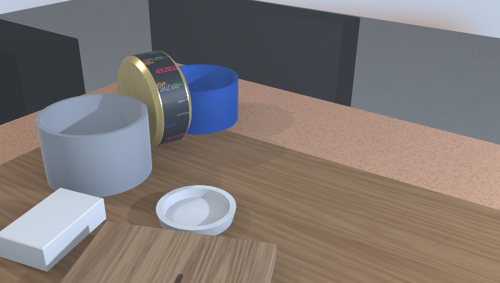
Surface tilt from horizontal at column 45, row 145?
about 89 degrees
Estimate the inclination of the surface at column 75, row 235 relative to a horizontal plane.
about 90 degrees
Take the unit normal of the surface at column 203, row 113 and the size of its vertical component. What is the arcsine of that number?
about 1 degree
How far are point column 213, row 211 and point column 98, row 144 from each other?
about 3.9 in
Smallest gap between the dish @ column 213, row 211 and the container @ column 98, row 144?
about 1.5 in
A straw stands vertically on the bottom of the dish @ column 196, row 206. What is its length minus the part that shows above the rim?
about 0.3 in
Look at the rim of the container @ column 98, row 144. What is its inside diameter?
about 3.2 in
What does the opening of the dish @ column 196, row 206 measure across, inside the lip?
about 1.9 in
